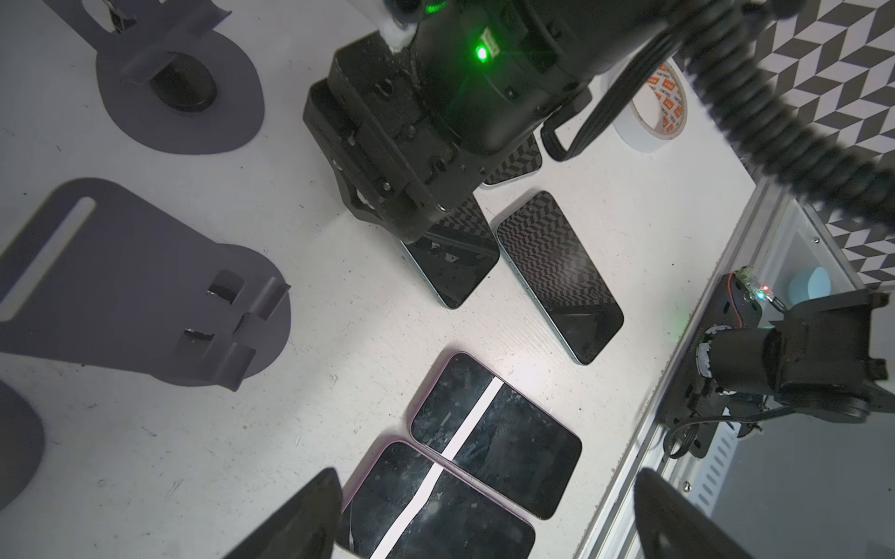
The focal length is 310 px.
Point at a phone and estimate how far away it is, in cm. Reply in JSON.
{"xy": [551, 262], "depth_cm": 28.3}
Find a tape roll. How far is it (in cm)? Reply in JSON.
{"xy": [650, 121], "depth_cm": 34.1}
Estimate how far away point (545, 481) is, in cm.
26.1
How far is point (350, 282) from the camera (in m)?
0.227
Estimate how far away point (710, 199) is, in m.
0.380
